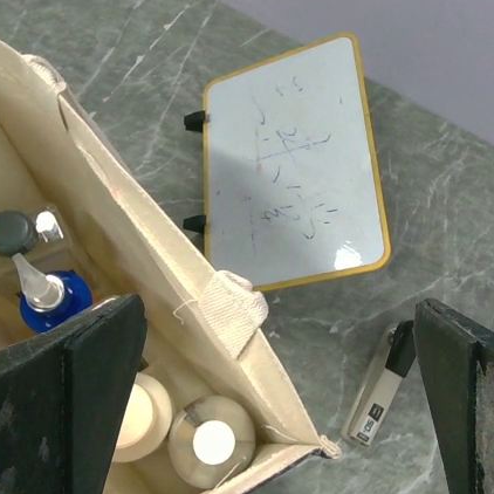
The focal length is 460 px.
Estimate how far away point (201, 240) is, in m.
0.56
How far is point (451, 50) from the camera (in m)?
0.61
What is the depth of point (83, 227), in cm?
42.7
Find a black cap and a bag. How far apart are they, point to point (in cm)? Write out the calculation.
Black cap: at (9, 232), depth ≈ 34.7 cm
Bag: at (6, 141), depth ≈ 35.6 cm
Gap across the image ≈ 7.2 cm
Depth gap = 35.6 − 34.7 = 0.9 cm
Distance = √(gap across the image² + depth gap²) = √(7.2² + 0.9²) = 7.3 cm
